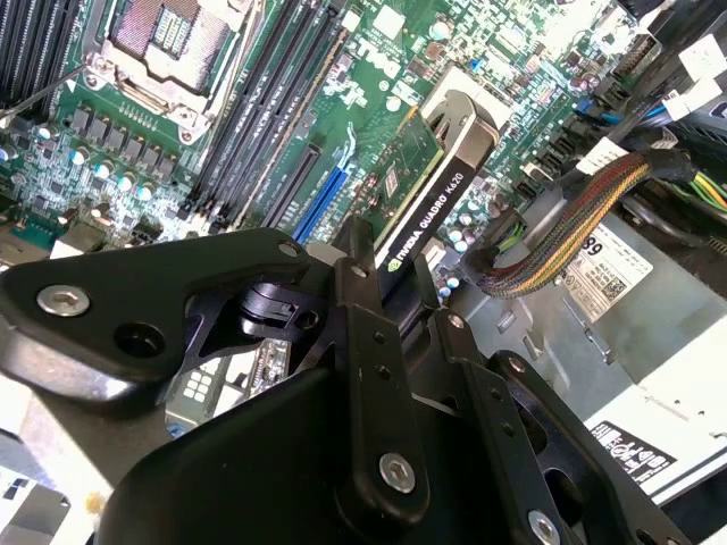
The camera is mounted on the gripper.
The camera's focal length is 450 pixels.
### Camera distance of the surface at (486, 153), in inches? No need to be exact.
5 inches

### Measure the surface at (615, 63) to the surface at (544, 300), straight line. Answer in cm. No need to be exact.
14 centimeters

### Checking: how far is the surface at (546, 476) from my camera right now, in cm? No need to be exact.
10 centimeters

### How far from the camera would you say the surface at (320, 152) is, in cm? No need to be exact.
27 centimeters

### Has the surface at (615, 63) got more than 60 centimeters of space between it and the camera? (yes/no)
No

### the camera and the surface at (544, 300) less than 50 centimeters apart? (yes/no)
Yes

